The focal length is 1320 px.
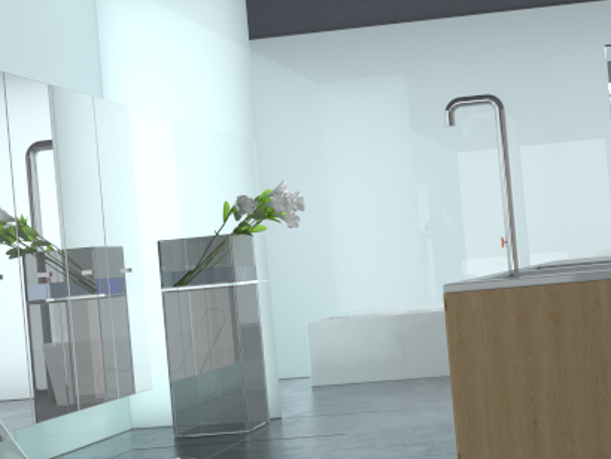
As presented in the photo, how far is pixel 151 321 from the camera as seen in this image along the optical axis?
11.0 m

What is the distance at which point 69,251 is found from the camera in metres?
9.25

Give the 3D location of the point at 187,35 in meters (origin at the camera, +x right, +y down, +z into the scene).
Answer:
(-0.95, -1.58, 10.95)

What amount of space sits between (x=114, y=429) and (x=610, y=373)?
7.39 metres

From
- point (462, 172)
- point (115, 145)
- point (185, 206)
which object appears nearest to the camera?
point (115, 145)

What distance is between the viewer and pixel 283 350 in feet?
48.2

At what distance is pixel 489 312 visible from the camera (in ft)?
12.8

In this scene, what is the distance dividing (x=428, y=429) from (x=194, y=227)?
9.53 ft

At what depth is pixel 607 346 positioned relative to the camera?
12.5 feet

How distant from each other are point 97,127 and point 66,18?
3.75ft

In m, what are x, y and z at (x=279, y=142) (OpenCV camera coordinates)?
(-0.28, -0.96, 14.73)

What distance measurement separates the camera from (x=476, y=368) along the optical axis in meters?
3.90

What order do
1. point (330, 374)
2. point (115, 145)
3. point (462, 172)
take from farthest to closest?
point (462, 172) → point (330, 374) → point (115, 145)

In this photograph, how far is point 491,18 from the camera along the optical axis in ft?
46.4

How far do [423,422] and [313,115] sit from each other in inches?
229

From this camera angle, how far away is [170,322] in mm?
10121

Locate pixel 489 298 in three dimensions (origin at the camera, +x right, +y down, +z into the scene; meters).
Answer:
(0.55, 0.21, 3.89)

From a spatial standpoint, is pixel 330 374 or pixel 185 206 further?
pixel 330 374

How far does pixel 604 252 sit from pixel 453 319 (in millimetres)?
10284

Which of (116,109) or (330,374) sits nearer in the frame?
(116,109)

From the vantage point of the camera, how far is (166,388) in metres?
11.0

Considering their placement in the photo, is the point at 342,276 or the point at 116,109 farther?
the point at 342,276

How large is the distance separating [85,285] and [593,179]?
6431 mm
